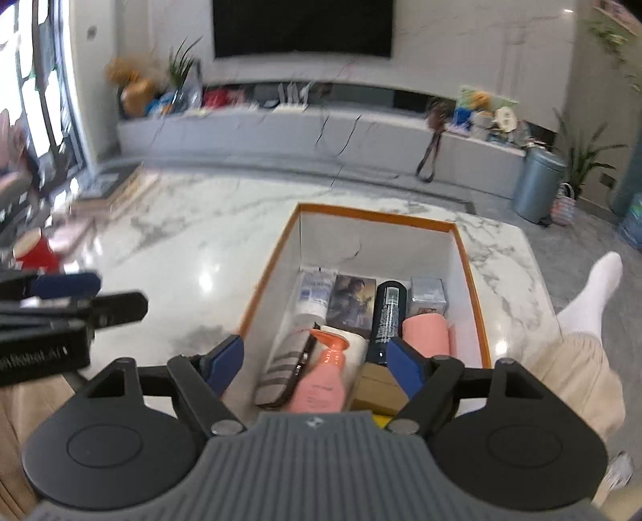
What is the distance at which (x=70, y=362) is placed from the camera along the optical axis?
0.084m

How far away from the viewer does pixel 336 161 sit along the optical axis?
5.879ft

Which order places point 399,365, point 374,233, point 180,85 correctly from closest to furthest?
point 399,365
point 374,233
point 180,85

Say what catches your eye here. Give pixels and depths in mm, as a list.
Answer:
- salmon-pink cylinder (425, 337): 306 mm
- small silvery box (428, 297): 362 mm
- tan cardboard carton (373, 389): 257 mm
- white marble-patterned table (193, 257): 489 mm
- grey-and-white striped flat case (281, 369): 288 mm

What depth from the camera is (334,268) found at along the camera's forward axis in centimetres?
45.3

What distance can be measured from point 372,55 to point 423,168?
0.765 meters

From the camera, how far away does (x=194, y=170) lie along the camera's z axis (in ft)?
5.823

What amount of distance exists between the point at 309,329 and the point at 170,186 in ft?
1.996

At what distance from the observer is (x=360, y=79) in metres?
1.616

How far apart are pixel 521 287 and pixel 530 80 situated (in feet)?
5.728

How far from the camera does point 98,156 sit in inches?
82.61

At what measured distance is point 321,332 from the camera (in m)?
0.309

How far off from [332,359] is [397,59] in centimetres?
186.9

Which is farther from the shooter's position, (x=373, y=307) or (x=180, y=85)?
(x=180, y=85)

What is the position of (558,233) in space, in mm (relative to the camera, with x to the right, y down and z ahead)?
(1425, -212, 1332)

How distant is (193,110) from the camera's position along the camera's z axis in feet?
6.111

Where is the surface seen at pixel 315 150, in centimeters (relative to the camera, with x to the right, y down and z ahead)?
(-0.3, -74.6, 178.0)

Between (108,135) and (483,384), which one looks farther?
(108,135)
